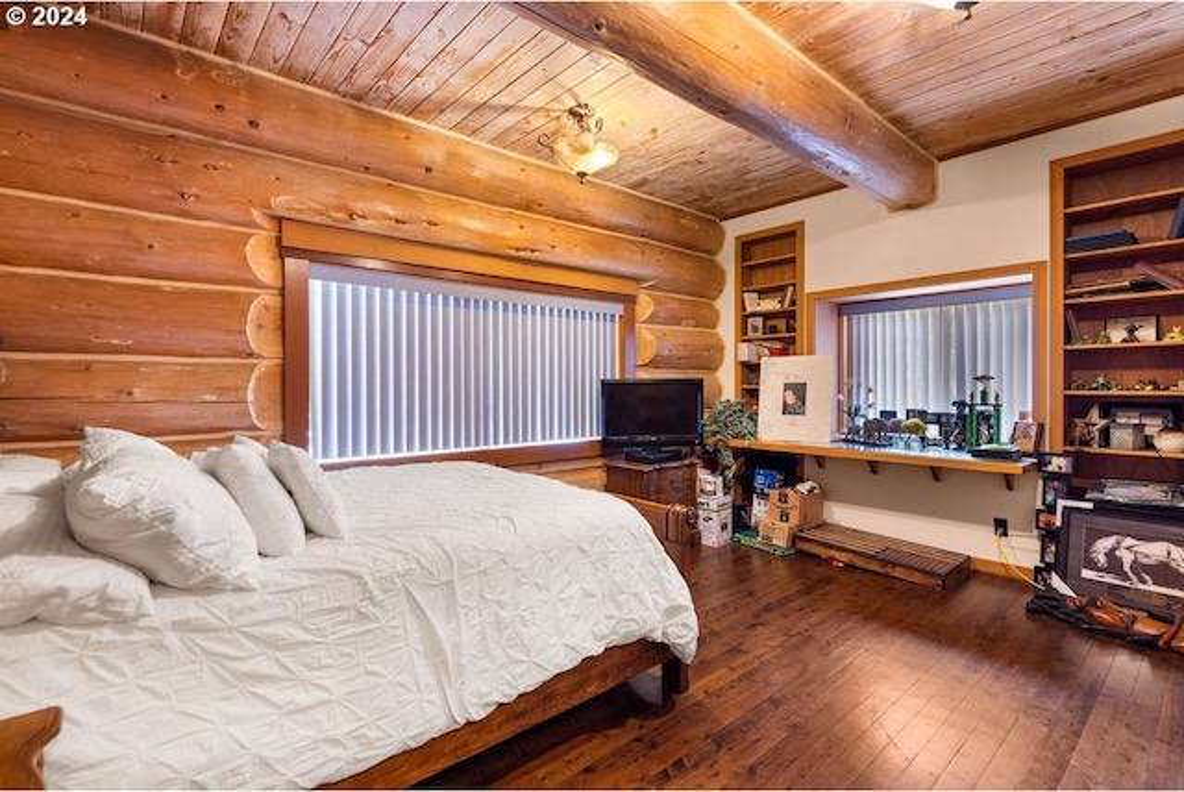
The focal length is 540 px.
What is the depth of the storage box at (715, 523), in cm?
420.9
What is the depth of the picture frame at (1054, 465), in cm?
303.3
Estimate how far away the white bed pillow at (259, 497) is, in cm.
151.4
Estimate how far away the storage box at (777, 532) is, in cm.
402.0
